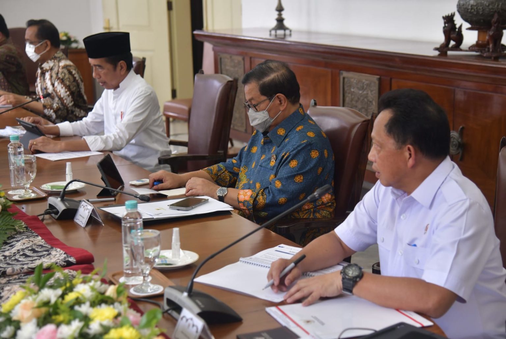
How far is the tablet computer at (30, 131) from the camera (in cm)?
293.2
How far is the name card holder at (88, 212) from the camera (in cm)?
180.4
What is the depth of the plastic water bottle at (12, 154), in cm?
217.6
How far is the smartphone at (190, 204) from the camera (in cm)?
191.9
